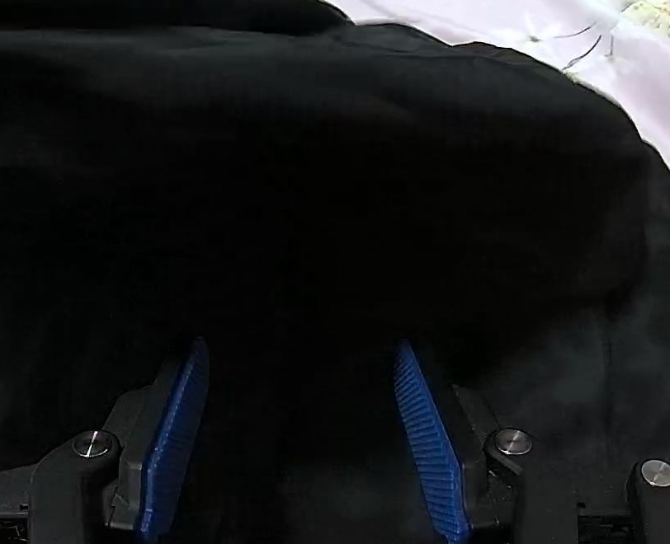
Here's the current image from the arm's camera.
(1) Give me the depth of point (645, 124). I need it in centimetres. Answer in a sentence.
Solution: Along the camera's viewing axis, point (645, 124) is 27.2 cm out.
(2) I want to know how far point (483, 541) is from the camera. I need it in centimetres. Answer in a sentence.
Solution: Point (483, 541) lies at roughly 6.6 cm from the camera.
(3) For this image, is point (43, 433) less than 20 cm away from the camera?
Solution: yes
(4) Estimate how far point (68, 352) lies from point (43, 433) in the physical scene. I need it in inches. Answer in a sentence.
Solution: Point (68, 352) lies at a distance from point (43, 433) of about 1.3 in.
